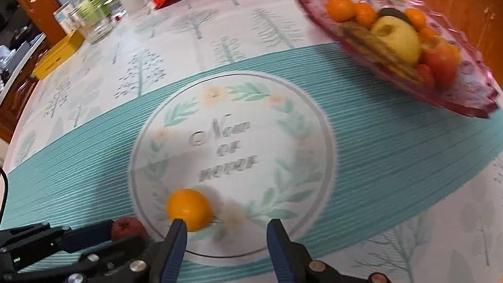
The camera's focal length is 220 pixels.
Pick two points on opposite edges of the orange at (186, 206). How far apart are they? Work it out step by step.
Actual size ≈ 3.9 cm
Opposite edges: (168, 196), (212, 222)
Size in the image = √((212 − 168)² + (222 − 196)²) = 51 px
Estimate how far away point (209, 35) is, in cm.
28.9
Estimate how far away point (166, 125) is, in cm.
22.7
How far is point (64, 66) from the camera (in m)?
0.43
